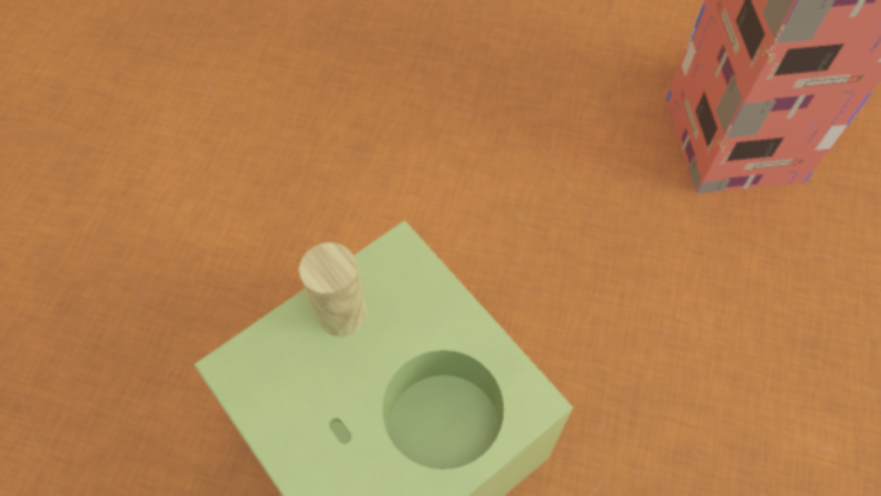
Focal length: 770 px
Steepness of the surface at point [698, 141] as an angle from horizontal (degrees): 90
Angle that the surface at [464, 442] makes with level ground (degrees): 0
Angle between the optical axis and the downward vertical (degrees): 28
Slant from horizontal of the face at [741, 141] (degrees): 90
